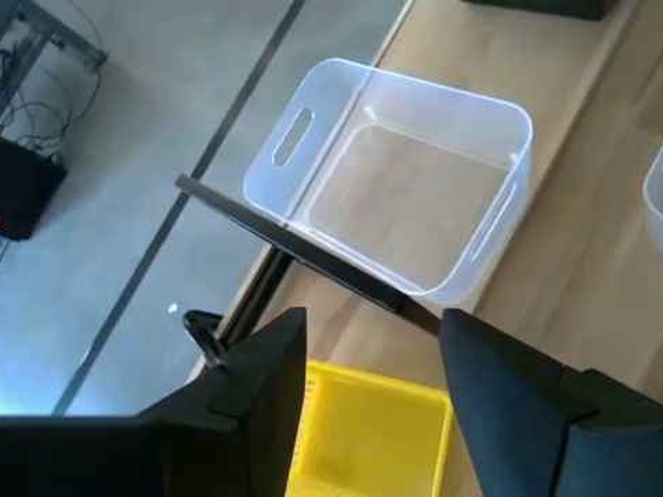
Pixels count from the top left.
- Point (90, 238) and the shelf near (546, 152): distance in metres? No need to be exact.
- The real-world distance between point (90, 238) and the shelf near (546, 152) is approximately 2.4 m.
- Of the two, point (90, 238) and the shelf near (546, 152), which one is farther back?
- Between point (90, 238) and the shelf near (546, 152), the object deeper in the scene is point (90, 238).
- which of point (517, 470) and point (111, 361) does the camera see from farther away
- Of point (517, 470) and point (111, 361), the one with the larger depth is point (111, 361).
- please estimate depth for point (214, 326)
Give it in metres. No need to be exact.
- Point (214, 326) has a depth from the camera of 0.5 m.
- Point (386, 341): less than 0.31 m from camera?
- nope
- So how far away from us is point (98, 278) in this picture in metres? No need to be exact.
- Point (98, 278) has a depth from the camera of 2.2 m.
